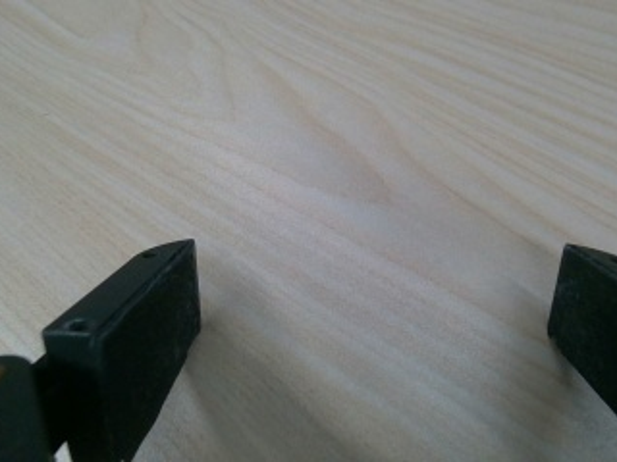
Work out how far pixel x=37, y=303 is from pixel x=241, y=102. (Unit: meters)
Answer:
about 0.082 m
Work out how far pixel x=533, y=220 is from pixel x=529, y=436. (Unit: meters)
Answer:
about 0.055 m
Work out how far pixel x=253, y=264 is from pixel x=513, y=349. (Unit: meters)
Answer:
about 0.067 m
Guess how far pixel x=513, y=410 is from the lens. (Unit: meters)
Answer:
about 0.089 m
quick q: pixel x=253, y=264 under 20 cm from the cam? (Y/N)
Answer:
Y
